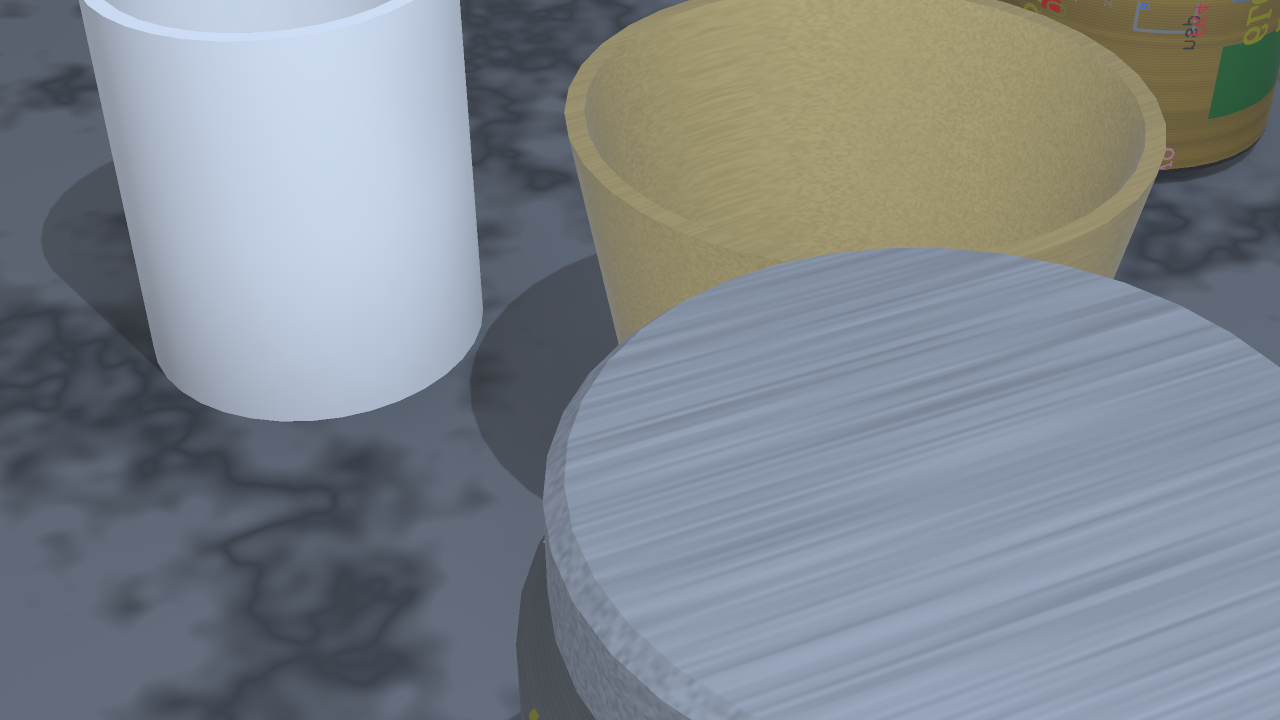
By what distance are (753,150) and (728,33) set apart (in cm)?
2.2

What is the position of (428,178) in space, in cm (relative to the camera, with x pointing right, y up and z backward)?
(-3.8, 3.2, -31.3)

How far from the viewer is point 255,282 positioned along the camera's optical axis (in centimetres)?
31.0

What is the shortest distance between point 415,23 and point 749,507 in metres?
0.17

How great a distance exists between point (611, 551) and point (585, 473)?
0.035ft

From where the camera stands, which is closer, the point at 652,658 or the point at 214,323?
the point at 652,658

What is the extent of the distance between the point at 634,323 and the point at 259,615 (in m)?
0.08

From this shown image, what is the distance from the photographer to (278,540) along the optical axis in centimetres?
30.2

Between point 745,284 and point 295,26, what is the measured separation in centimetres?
19.3

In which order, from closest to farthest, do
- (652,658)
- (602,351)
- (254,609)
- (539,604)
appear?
1. (652,658)
2. (539,604)
3. (254,609)
4. (602,351)

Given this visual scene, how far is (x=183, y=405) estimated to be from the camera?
0.33 metres

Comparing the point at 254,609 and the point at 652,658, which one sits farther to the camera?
the point at 254,609

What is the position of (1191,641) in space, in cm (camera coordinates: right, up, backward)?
(4.4, -2.3, -14.1)

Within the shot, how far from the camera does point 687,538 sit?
0.496ft

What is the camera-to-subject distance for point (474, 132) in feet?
1.36

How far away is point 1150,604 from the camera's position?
0.473 feet

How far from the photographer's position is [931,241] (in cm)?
31.5

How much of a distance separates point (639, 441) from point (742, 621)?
0.081 ft

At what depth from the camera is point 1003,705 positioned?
0.445 feet

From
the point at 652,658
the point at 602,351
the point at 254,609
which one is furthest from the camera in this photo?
the point at 602,351

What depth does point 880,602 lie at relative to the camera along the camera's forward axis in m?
0.14

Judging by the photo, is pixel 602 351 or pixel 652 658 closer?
pixel 652 658

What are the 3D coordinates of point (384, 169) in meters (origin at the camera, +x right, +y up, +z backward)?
(-0.044, 0.033, -0.304)
